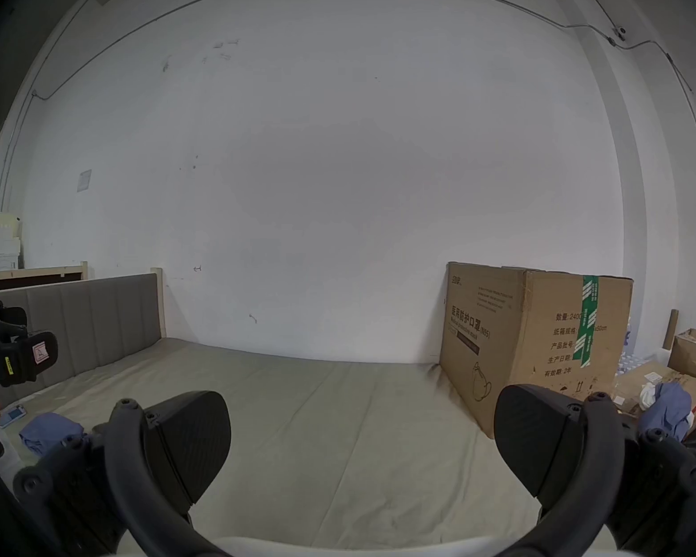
i need the depth for the point at (282, 292)
In inches, please. Round it. Reply in plain English. Approximately 46 inches.
Tell me how far into the scene the point at (390, 55) sits, measured from the camera. In inches, please. Round it. Reply in plain English. I'd estimate 40 inches.
Please compute the straight-line distance between the point at (390, 55) and the point at (175, 119). In inches, please. Round it. Reply in plain English. I'd say 52 inches.
What depth would a depth sensor at the camera report for the point at (175, 119), in inches? Round it. Reply in plain English. 44 inches from the camera.
The point at (394, 51) and the point at (410, 436): which of them is farther from the lens? Reply in plain English. The point at (394, 51) is the more distant one.
